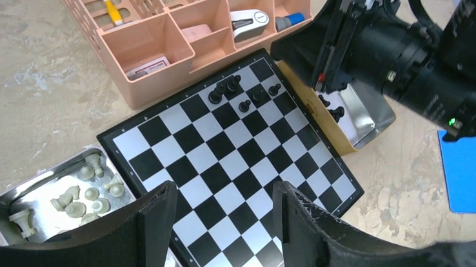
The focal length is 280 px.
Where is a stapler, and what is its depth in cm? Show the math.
Location: (249, 20)
Edge pixels: (248, 10), (252, 37)
Apparent size = √((252 − 248)² + (37 − 10)²) = 27 px
Physical size ≈ 4.0 cm
Distance = focal length × physical size ÷ apparent size = 280 × 4.0 ÷ 27 = 41.5 cm
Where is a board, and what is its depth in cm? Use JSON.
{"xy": [197, 143], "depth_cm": 37.0}
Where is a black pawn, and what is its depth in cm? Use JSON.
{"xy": [245, 105], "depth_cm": 39.8}
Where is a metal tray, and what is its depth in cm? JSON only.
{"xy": [30, 195], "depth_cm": 30.4}
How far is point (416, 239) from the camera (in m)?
0.472
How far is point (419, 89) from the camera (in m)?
0.208
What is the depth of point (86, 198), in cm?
31.4
